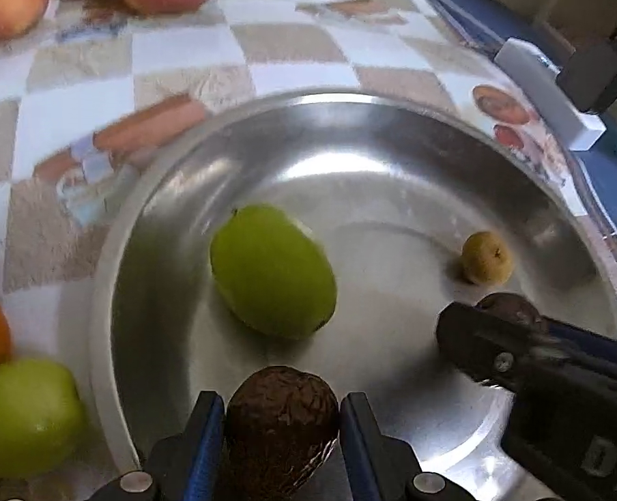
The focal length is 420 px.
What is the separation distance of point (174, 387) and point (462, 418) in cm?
11.8

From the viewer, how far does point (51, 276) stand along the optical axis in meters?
0.15

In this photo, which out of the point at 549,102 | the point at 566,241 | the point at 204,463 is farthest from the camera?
the point at 549,102

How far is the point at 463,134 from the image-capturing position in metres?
0.21

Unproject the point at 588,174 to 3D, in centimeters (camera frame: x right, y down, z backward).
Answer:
(21.8, -6.4, -27.1)

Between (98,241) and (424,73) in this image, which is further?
(424,73)

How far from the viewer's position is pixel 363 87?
0.24 m

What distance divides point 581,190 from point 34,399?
1.120 ft

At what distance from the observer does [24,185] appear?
0.17 m

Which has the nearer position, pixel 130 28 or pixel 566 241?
pixel 566 241

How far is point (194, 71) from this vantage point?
221 mm

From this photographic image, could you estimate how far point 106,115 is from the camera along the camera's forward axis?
0.19m

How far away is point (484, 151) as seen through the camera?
0.21 m

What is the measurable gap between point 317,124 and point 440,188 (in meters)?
0.07

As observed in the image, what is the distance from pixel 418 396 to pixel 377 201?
9.5cm

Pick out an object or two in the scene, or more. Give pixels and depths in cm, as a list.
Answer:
- green fruit (274, 270): 13.8 cm
- green apple (14, 420): 9.2 cm
- small yellow-brown fruit (486, 258): 17.9 cm
- steel bowl (407, 181): 21.5 cm
- dark brown wrinkled fruit (280, 431): 10.8 cm

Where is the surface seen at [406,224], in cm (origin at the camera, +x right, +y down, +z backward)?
(4.8, -1.3, -20.3)

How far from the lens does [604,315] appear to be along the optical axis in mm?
174
